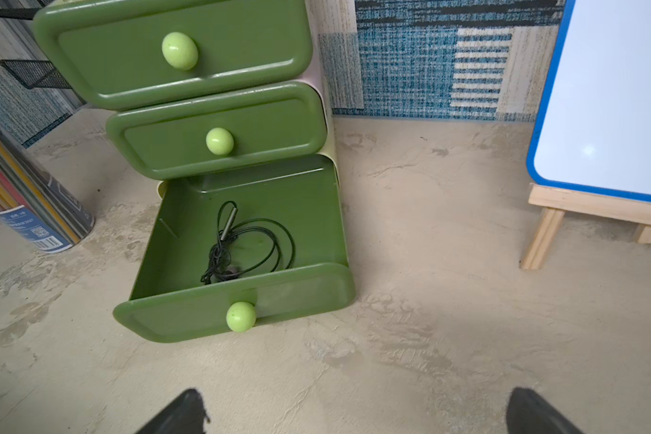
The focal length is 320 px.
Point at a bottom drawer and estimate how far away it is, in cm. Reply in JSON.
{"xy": [176, 308], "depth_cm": 26.7}
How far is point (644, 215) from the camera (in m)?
0.238
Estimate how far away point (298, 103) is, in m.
0.294
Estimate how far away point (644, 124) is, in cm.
22.4
